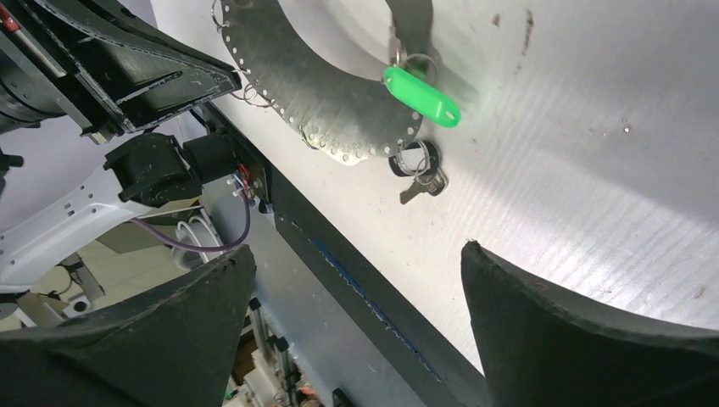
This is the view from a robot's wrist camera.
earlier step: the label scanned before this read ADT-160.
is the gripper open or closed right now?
the gripper is open, with a wide gap between its two fingers.
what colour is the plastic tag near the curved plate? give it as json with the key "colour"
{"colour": "green"}
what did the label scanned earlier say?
the label scanned earlier said ADT-160.
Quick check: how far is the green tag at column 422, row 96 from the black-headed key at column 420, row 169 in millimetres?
67 millimeters
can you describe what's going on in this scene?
two dark gripper fingers reach over a pale, slightly marked tabletop. a curved grey plate with small holes along its edge sits near the top, with a green tag and a key on a ring beside it. off the table's edge there's a white and black robot arm and some clutter in the background.
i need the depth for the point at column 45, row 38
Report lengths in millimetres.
210 millimeters
